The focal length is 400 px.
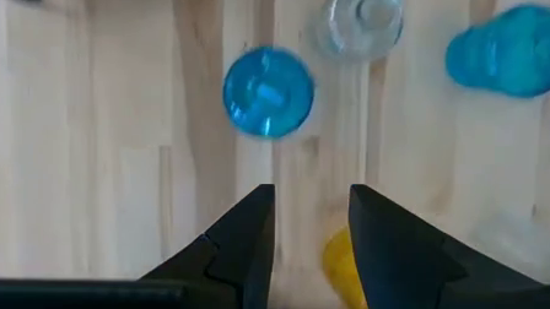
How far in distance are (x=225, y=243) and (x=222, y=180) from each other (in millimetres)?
294

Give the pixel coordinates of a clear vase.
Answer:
(362, 19)

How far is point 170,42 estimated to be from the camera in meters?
0.339

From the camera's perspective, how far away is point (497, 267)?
63 mm

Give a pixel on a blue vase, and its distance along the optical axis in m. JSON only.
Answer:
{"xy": [268, 92], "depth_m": 0.262}

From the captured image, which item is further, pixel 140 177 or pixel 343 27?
pixel 140 177

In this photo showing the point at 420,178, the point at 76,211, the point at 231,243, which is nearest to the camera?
the point at 231,243

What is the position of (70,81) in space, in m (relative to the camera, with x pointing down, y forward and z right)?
(-0.062, 0.336, -0.174)

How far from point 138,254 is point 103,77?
6.30 inches

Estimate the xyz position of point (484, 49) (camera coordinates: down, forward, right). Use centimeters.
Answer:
(-8.2, 30.1, 16.3)

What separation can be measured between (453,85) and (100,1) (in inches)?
12.78

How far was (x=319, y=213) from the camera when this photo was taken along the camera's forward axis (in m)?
0.377

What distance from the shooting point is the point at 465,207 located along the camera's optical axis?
390 mm

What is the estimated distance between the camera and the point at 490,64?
29.5 centimetres

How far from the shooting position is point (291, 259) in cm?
38.1

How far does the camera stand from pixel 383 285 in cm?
8.3

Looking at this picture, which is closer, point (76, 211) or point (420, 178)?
point (76, 211)

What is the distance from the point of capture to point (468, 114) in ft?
1.230

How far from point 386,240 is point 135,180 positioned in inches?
12.26
